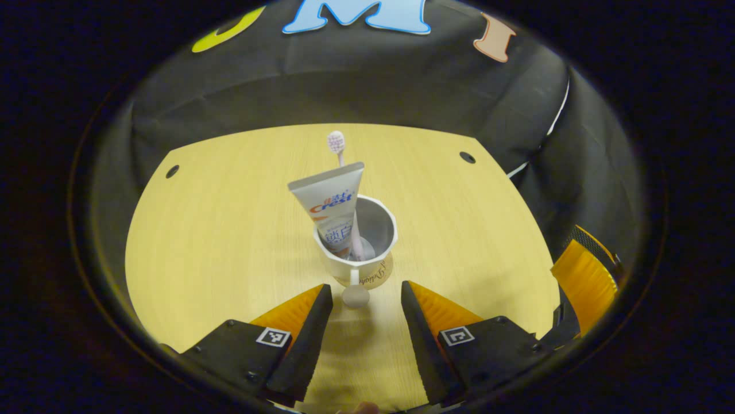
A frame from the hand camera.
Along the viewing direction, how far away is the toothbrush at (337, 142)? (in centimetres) Approx. 15.2 centimetres.
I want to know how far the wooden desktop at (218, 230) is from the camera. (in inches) Approx. 9.3 inches.
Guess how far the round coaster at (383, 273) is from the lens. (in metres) Approx. 0.243 metres.
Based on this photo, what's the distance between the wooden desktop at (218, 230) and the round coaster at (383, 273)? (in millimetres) Approx. 282 millimetres.
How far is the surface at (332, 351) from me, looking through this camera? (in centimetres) Approx. 17.3 centimetres.
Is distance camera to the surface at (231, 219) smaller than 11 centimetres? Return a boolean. False
